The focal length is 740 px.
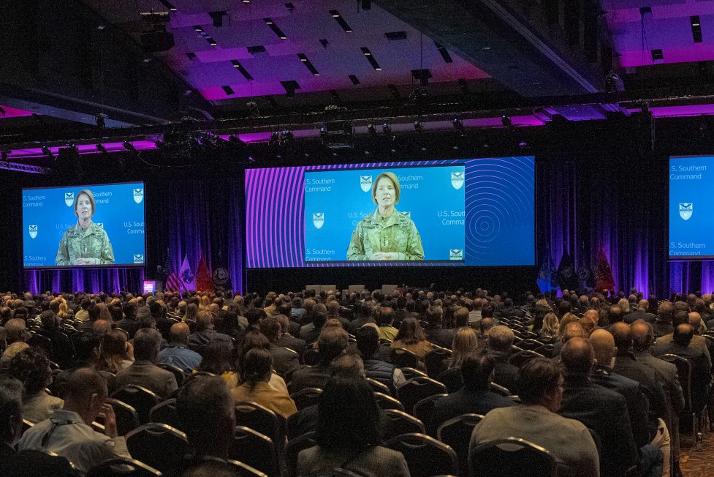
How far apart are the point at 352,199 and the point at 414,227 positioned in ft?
6.25

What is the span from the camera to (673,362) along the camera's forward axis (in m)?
6.13

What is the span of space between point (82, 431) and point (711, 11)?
14258mm

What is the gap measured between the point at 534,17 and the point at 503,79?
305cm

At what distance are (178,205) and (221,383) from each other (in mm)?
21477

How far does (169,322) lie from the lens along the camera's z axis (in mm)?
8635

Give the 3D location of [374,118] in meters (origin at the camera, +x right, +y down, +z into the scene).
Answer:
(0.36, -2.50, 15.36)

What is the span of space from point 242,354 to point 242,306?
7933mm

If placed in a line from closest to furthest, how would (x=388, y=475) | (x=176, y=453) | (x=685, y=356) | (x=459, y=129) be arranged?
1. (x=388, y=475)
2. (x=176, y=453)
3. (x=685, y=356)
4. (x=459, y=129)

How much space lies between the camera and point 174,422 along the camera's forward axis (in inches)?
167

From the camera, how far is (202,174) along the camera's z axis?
2282cm

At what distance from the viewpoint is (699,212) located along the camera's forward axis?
1721 centimetres

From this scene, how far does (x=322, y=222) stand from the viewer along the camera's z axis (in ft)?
67.1

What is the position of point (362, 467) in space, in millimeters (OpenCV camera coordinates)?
(21, 826, 2679)

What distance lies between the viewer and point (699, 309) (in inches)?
396

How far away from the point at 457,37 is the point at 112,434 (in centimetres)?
800

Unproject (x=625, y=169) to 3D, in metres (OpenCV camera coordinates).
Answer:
(6.78, -1.74, 18.62)

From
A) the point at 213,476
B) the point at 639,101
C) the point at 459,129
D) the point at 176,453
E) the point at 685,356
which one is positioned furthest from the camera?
the point at 459,129

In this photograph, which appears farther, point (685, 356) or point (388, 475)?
point (685, 356)

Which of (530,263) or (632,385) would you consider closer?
(632,385)

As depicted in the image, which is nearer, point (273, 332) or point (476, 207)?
point (273, 332)

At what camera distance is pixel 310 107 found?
19.5 metres

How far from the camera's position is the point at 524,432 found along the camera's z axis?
10.2 ft
